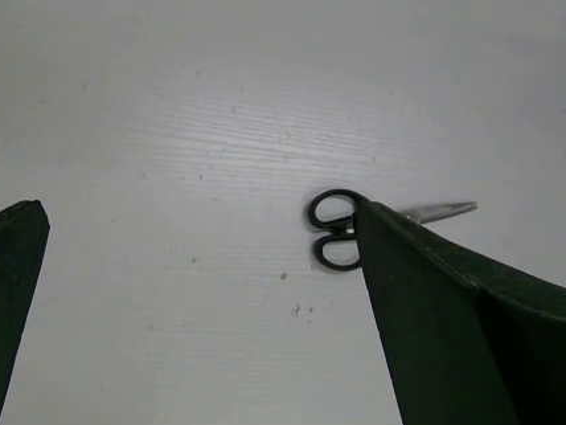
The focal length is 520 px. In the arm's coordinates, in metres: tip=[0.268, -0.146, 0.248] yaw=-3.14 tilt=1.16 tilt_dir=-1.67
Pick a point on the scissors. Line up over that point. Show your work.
Scissors: pixel (341, 228)
Spot straight below the gripper: (139, 262)
Gap right in the image ≈ 0.156 m
Gap up in the image ≈ 0.028 m
Image right, in the arm's axes = (cos(yaw), sin(yaw)) = (cos(-3.14), sin(-3.14)) = (-1.000, -0.002)
Image up, in the arm's axes = (-sin(yaw), cos(yaw)) = (0.002, -1.000)
Move = gap right · image right + gap up · image up = 0.156 · (-1.000, -0.002) + 0.028 · (0.002, -1.000) = (-0.156, -0.028) m
Goal = tip + move = (0.268, -0.146) + (-0.156, -0.028) = (0.112, -0.174) m
Distance to move = √((-0.156)² + (-0.028)²) = 0.158 m
Lined up before the move (within 0.02 m)? 0.158 ≥ 0.02, so no
